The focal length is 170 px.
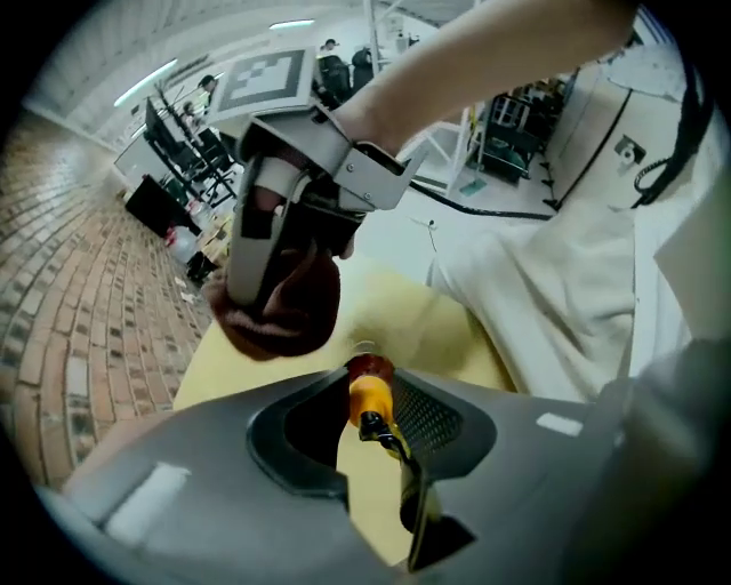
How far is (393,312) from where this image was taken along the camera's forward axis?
0.886 ft

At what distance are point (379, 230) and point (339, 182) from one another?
1.218 m

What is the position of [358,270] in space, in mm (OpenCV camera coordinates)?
(-18, -30, 309)

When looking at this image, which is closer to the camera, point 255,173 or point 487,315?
point 255,173

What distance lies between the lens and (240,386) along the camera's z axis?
25.2cm

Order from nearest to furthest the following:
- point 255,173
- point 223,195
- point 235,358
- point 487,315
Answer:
point 255,173 < point 487,315 < point 235,358 < point 223,195

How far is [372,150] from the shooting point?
119 mm

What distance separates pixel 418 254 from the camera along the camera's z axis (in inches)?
45.18

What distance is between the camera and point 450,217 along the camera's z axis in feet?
4.047

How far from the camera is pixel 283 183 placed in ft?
0.345

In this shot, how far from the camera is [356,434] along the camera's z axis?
202 millimetres

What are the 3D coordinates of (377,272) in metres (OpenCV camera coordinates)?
(0.016, -0.025, 0.302)

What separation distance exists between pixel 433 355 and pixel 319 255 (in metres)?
0.211

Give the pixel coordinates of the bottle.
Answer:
(369,393)

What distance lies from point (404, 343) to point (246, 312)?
209 mm

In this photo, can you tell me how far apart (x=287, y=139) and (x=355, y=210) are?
72mm

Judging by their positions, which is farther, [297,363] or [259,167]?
[297,363]

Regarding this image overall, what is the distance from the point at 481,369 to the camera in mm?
215
